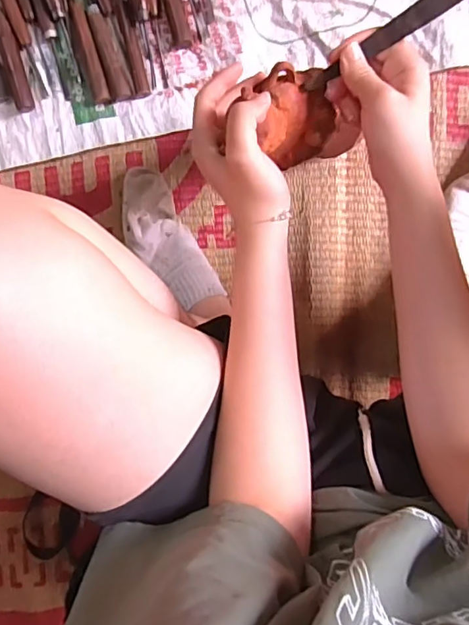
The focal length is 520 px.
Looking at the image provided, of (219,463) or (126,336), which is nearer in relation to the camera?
(126,336)

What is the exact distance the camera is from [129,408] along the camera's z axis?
320 millimetres

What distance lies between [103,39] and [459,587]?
60.9cm

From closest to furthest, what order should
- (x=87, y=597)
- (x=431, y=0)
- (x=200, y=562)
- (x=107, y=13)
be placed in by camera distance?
(x=200, y=562), (x=87, y=597), (x=431, y=0), (x=107, y=13)

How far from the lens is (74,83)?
0.604m

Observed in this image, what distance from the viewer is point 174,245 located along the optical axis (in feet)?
1.991

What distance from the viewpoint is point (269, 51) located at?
0.586m

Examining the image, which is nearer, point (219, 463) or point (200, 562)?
point (200, 562)

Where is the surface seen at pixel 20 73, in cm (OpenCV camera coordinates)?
(-25.3, -28.3, 59.6)

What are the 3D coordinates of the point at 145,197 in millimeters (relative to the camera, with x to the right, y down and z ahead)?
(-104, -135, 600)

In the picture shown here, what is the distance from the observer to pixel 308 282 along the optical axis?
61.7cm

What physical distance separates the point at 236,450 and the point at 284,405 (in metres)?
0.048

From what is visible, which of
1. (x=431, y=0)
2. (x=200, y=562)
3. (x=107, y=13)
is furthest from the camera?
(x=107, y=13)

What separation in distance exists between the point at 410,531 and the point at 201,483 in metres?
0.141

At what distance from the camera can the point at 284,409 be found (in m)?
0.384

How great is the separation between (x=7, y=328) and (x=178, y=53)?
17.78 inches

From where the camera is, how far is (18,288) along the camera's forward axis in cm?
26.9

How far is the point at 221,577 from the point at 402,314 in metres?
0.235

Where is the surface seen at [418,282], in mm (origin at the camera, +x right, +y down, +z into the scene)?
(135, -23, 391)

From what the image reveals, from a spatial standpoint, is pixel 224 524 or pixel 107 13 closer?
pixel 224 524

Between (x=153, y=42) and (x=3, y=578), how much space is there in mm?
713

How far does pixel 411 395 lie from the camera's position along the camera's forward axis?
1.331ft

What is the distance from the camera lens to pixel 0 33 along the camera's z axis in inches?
23.03
